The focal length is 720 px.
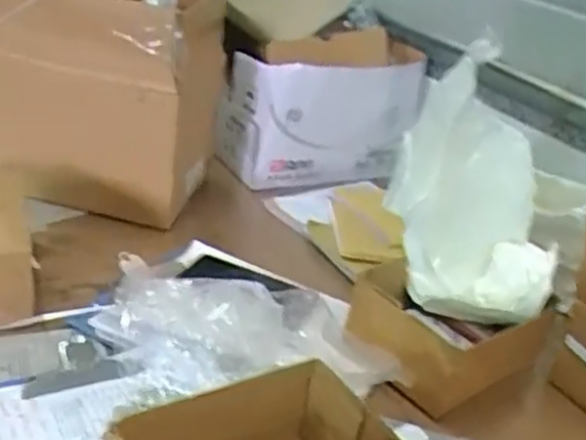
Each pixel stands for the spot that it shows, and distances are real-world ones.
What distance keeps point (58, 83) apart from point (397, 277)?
506 millimetres

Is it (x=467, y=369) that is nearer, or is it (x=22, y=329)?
(x=467, y=369)

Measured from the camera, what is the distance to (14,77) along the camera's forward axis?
0.995m

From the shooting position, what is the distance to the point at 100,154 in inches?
46.22

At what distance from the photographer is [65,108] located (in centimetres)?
101.9

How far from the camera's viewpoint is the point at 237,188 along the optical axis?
1079 mm

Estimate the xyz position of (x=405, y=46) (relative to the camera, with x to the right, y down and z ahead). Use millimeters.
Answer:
(206, -317, 1329)

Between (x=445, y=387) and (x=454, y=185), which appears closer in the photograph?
(x=445, y=387)

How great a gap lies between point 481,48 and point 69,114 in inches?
23.24

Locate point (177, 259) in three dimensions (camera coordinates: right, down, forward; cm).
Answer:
(-14.4, 4.9, 89.0)

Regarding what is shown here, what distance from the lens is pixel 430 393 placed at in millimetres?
704

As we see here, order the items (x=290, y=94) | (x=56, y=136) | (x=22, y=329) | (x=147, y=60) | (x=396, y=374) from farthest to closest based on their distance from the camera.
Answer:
(x=56, y=136)
(x=290, y=94)
(x=147, y=60)
(x=22, y=329)
(x=396, y=374)

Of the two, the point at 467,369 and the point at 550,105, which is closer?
the point at 467,369

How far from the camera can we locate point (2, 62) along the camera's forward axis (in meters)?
0.974

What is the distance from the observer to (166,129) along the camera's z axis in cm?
105.7

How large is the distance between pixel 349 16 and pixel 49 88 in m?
0.517

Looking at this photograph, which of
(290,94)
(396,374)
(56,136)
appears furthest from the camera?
(56,136)

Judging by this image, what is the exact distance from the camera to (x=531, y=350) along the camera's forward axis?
80.7 centimetres

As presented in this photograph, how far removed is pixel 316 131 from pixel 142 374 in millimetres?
535

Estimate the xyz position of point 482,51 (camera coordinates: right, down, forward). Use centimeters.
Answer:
(19.8, -17.5, 75.7)

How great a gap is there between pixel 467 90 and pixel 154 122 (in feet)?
1.510

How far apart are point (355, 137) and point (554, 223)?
37.4cm

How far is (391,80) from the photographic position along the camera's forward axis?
1085mm
